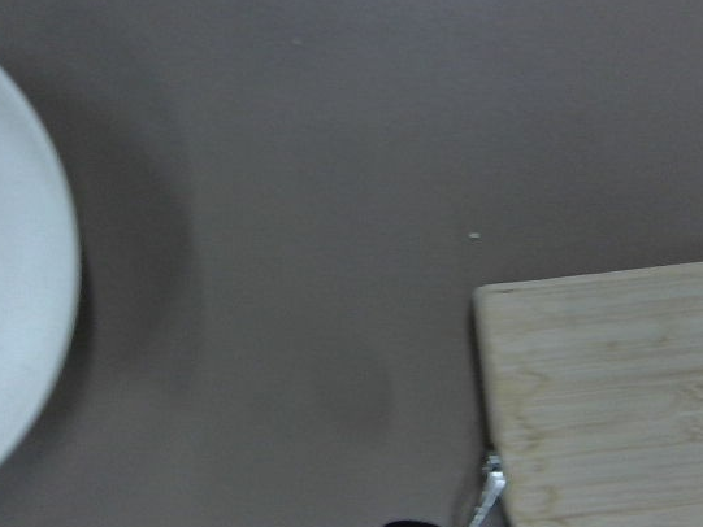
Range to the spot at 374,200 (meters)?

0.240 m

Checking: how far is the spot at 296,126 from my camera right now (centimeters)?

24.0 cm

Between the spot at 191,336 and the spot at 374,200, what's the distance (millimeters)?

92 mm

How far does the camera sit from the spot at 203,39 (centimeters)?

23.9 cm

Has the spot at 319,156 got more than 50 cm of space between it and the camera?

no

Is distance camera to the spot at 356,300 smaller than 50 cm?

yes

